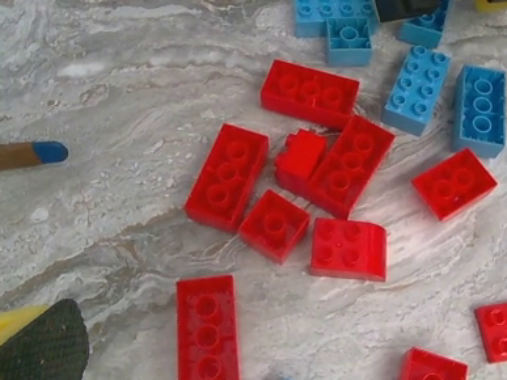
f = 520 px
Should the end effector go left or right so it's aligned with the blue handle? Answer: Left.
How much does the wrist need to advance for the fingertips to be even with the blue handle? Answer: 0.224m.
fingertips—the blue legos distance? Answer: 0.300m.
